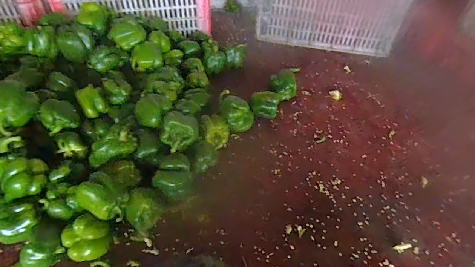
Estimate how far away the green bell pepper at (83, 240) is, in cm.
50.0
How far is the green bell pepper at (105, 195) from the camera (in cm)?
51.4
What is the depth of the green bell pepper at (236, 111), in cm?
75.9
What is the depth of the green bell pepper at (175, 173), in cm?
58.3
